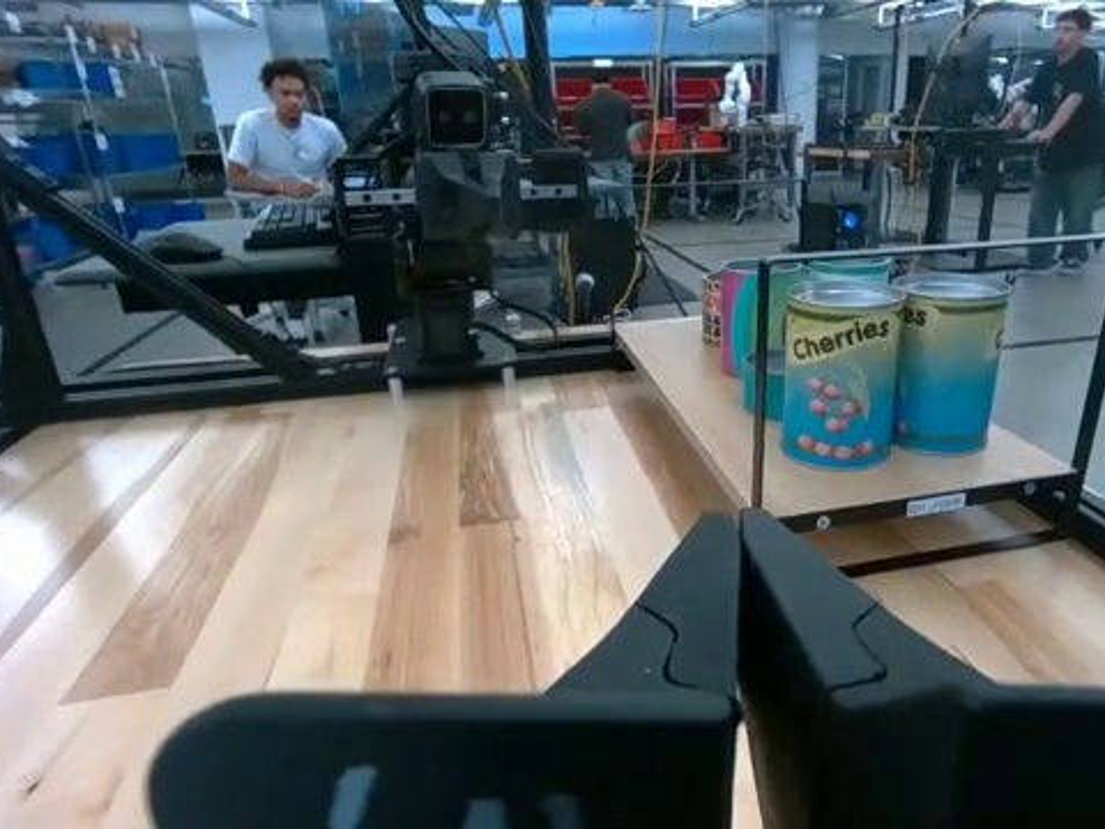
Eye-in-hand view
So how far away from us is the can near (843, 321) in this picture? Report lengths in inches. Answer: 16.1 in
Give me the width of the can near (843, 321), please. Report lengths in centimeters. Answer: 6.3 cm
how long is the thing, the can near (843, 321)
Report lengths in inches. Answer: 4.3 in
